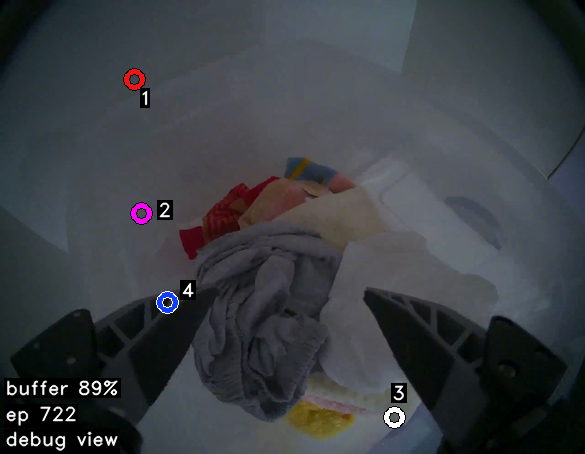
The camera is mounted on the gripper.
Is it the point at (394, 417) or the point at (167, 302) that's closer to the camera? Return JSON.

{"estimate": "point at (167, 302)"}

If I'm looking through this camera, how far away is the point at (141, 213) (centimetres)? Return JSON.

{"estimate_cm": 36.2}

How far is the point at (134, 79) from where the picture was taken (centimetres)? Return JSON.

{"estimate_cm": 25.1}

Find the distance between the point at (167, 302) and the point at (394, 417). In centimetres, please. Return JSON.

{"estimate_cm": 20.2}

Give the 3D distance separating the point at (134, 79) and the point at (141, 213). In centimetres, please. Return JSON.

{"estimate_cm": 21.2}

